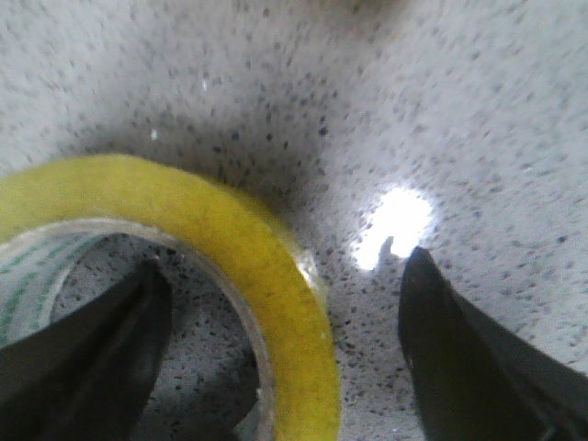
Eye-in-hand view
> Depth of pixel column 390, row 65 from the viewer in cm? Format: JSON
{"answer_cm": 15.0}
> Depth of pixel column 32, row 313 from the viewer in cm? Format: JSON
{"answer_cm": 14.6}
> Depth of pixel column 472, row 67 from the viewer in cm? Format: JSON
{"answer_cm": 14.9}
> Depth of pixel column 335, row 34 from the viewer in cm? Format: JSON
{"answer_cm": 15.1}
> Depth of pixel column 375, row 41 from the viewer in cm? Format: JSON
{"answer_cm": 15.1}
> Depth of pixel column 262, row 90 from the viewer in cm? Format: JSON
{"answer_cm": 15.2}
